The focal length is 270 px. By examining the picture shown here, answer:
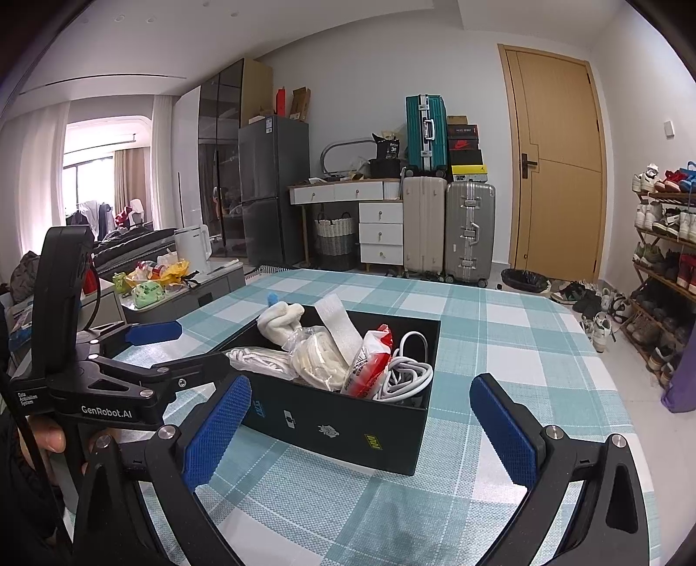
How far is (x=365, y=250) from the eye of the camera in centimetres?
206.3

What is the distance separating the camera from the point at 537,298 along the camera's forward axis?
46.8cm

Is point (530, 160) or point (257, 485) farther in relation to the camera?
point (530, 160)

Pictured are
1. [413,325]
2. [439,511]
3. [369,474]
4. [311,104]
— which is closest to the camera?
[439,511]

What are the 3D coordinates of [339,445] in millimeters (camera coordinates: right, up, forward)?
(-16, -104, 173)

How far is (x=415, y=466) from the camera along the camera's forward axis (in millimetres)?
160

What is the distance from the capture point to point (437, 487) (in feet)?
0.502

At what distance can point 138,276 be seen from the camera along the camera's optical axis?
824 mm

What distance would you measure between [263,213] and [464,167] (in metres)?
1.760

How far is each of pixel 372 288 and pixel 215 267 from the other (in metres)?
0.917

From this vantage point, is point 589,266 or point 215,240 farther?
point 215,240

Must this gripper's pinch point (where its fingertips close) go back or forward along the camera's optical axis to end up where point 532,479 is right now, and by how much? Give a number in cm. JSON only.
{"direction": "back", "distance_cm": 7.7}

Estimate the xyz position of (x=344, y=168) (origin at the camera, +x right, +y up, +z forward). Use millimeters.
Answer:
(-154, 1216, 2233)

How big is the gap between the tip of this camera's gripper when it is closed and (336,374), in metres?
0.066

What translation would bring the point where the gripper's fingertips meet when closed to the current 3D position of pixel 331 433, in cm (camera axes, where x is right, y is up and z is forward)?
(-2.2, -5.6, 4.1)

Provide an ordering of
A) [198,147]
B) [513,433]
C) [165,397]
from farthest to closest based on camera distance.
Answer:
1. [198,147]
2. [165,397]
3. [513,433]

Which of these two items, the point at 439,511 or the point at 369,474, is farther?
the point at 369,474

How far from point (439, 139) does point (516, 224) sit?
3.176 feet

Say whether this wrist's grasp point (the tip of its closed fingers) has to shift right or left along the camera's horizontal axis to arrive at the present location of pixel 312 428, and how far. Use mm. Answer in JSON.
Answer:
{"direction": "left", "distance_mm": 36}

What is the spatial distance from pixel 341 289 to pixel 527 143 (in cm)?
218.2

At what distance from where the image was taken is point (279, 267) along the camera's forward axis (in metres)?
2.397

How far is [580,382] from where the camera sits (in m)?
0.228

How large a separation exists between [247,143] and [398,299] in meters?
2.452

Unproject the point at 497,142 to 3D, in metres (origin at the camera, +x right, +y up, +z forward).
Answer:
(1.123, 1.314, 1.704)

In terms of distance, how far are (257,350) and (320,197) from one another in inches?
80.38

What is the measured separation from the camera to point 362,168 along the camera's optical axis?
1861 mm

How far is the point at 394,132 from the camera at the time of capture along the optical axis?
78.18 inches
